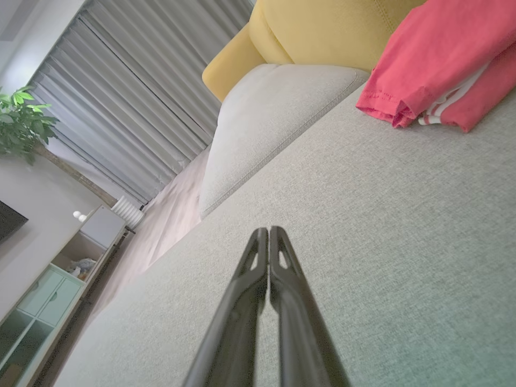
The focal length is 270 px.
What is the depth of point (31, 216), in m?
2.528
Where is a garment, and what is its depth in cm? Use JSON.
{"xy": [459, 54], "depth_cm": 18.8}
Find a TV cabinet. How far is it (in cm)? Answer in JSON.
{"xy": [29, 301], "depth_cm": 179.6}
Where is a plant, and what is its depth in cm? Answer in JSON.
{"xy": [13, 120], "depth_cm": 254.3}
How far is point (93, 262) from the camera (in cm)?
256.9
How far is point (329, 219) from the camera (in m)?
0.234
